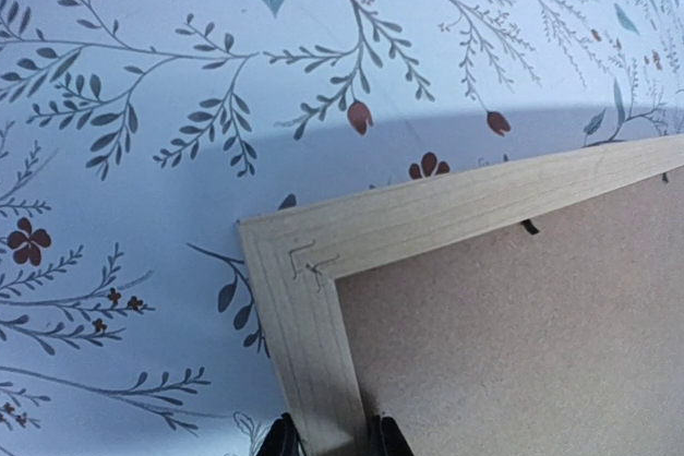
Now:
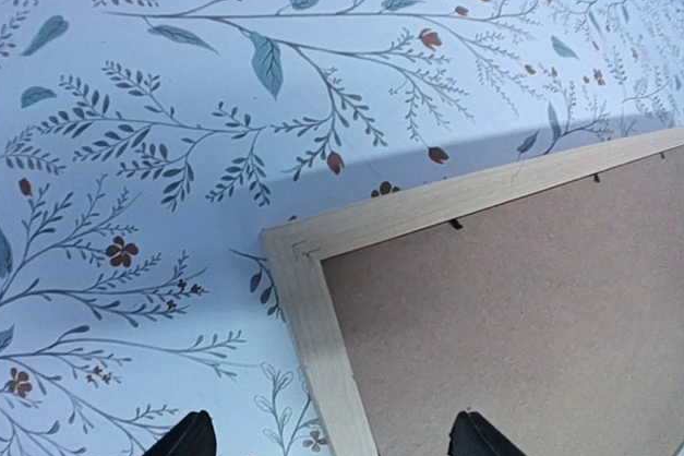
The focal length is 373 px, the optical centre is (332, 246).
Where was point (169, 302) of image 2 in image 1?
[96, 322]
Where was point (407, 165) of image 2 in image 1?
[460, 131]
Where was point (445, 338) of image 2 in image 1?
[496, 384]
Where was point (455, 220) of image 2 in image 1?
[529, 221]
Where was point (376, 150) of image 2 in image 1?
[420, 104]
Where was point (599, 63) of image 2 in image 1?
[657, 45]
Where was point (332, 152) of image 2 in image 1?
[355, 100]
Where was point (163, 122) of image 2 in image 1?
[100, 43]
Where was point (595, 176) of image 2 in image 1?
[664, 175]
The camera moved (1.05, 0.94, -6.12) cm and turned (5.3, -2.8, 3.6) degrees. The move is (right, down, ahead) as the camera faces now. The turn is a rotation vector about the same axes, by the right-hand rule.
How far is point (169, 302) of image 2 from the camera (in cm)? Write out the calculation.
Match in image 1: (96, 322)
Lens distortion: too large to triangulate
Depth ≈ 15.3 cm
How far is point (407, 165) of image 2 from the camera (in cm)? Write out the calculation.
Match in image 1: (460, 131)
Lens distortion: too large to triangulate
Depth ≈ 18.3 cm
